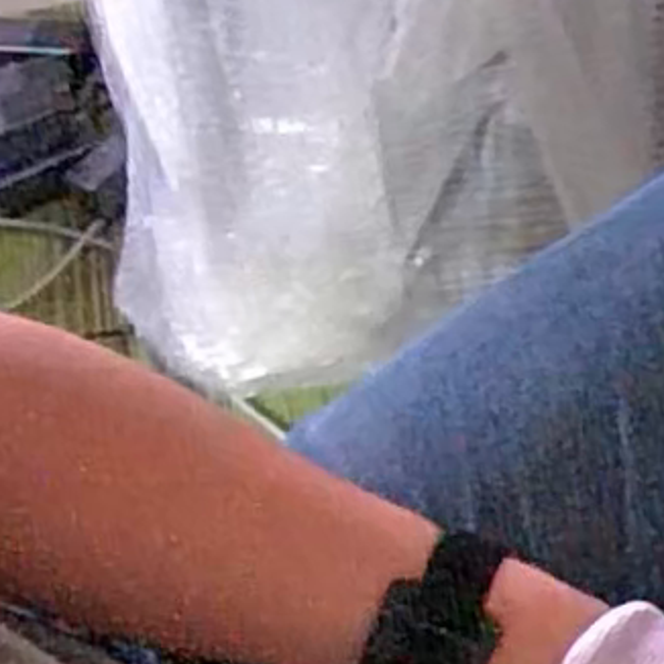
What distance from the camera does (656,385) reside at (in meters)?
0.439

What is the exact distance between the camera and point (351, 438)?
46.5cm

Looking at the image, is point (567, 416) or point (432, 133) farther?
point (432, 133)

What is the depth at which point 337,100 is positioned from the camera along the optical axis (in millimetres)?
909

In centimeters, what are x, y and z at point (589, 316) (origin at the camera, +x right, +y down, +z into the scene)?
(9.3, -0.5, 45.3)

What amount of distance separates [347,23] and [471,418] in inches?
18.53

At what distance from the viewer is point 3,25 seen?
4.807ft

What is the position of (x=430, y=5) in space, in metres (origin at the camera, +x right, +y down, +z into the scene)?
(0.066, -0.218, 0.859)

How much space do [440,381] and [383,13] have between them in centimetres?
45.2

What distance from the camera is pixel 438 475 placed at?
1.478 ft

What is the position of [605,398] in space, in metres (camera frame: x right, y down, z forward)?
(0.096, 0.023, 0.441)

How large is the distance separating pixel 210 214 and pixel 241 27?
185 mm

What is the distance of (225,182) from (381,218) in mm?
126

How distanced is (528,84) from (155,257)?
1.136 feet

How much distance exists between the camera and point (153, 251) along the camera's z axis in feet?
3.518

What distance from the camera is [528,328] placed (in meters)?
0.462

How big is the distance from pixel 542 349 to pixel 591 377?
0.021 metres

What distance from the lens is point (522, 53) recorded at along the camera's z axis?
2.983ft

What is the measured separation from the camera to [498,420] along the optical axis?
45.2 centimetres
